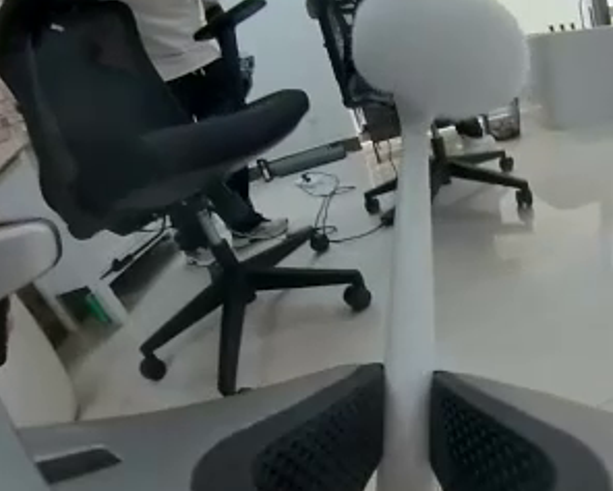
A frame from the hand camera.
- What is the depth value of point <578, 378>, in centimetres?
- Maybe 36.8 cm.
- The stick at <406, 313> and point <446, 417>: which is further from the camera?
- The stick at <406, 313> sits farther back.
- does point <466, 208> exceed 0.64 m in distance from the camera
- Yes.
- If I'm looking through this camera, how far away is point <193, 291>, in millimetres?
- 1301 mm.
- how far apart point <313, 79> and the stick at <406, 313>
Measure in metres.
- Around 2.596 m, point to point.
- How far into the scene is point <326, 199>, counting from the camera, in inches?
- Approximately 66.0 in.
